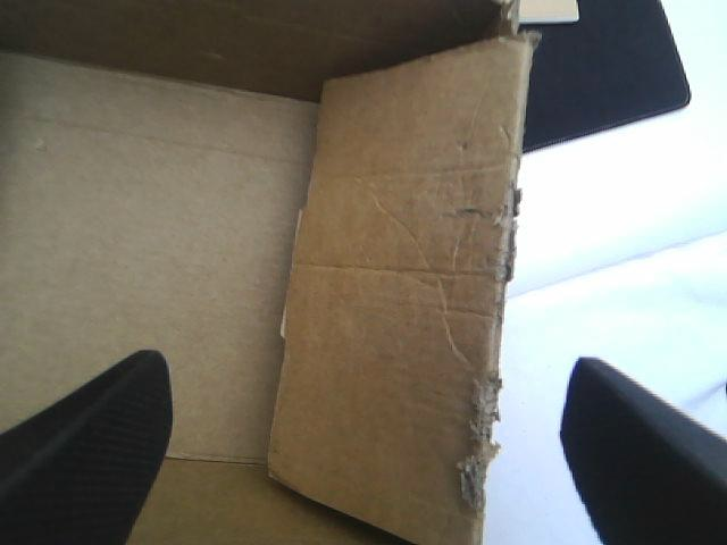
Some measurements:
Does point (39, 525) fall at a range of less than 1.5 inches from the camera?
(1) No
(2) Yes
1

Checking: how far is point (627, 405) from my camera right now?
(1) 1.9 inches
(2) 1.3 inches
(3) 2.7 inches
(4) 3.8 inches
4

Estimate how far from the lens point (612, 519) is.
(1) 4.0 inches
(2) 15.5 inches
(3) 7.9 inches
1

Need depth of point (72, 405) from the camera.
(1) 3.6 inches
(2) 2.0 inches
1

Quick check: how far is point (642, 459) from point (612, 519)?
0.7 inches

Could you estimate how far point (642, 459) is from the camera?
(1) 14.2 inches
(2) 3.6 inches
(3) 7.2 inches
2

Taking depth into account, what's the distance between point (132, 393) and point (627, 405)?
(1) 5.7 inches
(2) 9.3 inches
(3) 3.4 inches
(4) 2.1 inches
3

Range to point (665, 422)?
(1) 1.4 inches
(2) 5.8 inches
(3) 2.3 inches
(4) 3.6 inches
4

